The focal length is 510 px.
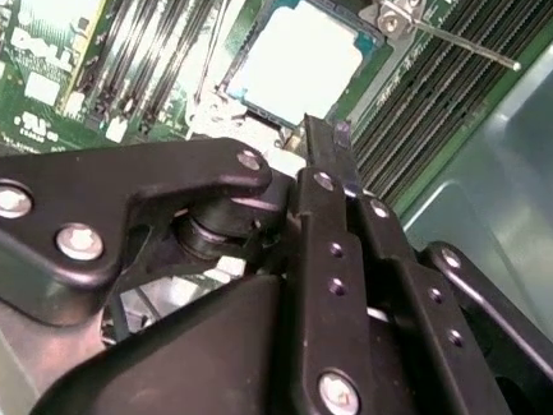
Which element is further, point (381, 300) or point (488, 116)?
point (488, 116)

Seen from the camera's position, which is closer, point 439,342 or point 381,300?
point 439,342

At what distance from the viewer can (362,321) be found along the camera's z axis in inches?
3.12

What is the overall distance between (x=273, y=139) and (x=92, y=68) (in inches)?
3.34

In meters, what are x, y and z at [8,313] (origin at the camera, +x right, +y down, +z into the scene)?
(-0.036, 0.014, 0.068)

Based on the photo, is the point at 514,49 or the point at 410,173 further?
the point at 410,173

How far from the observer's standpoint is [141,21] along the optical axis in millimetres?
205

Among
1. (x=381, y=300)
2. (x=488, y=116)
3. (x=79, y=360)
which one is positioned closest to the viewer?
(x=79, y=360)

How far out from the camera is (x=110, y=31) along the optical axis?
0.207 m

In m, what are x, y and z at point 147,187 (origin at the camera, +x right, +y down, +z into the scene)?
(-0.023, -0.004, 0.088)

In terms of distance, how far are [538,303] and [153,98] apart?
0.572 ft

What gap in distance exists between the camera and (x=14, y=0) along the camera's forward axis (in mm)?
203

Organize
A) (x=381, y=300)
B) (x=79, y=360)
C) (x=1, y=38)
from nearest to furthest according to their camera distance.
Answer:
(x=79, y=360) < (x=381, y=300) < (x=1, y=38)

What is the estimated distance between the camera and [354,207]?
125 millimetres

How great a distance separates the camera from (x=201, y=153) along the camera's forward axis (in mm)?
107

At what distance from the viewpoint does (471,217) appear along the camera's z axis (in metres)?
0.222

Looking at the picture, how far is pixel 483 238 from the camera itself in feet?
0.688

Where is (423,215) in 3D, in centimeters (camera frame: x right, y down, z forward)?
(7.4, 0.4, 25.5)

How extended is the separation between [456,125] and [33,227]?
0.207 m

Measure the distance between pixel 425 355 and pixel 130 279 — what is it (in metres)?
0.055

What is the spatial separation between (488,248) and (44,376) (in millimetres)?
182

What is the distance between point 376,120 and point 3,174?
0.600 ft

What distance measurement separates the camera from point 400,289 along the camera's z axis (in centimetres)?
9.6
